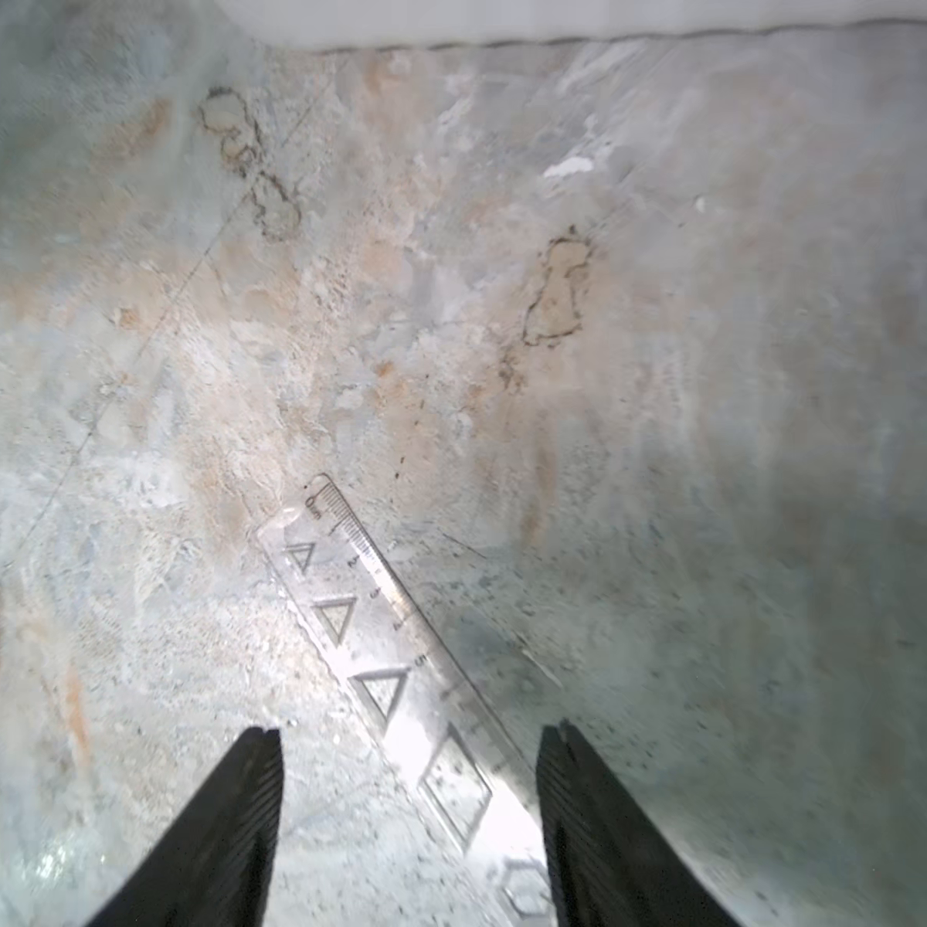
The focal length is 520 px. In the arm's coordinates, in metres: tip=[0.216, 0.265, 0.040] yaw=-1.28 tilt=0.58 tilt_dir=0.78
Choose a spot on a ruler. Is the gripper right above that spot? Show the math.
Ruler: at (441, 735)
Going straight down, the gripper lands at: (450, 676)
Gap right in the picture ≈ -0.002 m
Gap up in the picture ≈ -0.015 m
Picture right, in the arm's axes = (cos(yaw), sin(yaw)) = (cos(-1.28), sin(-1.28)) = (0.287, -0.958)
Picture up, in the arm's axes = (-sin(yaw), cos(yaw)) = (0.958, 0.287)
Move = gap right × picture right + gap up × picture up = -0.002 × (0.287, -0.958) + (-0.015) × (0.958, 0.287) = (-0.015, -0.002) m
Target = tip + move = (0.216, 0.265) + (-0.015, -0.002) = (0.201, 0.263) m
Length of the move = √((-0.015)² + (-0.002)²) = 0.015 m
Lined up (within 0.02 m)? 0.015 < 0.02, so yes
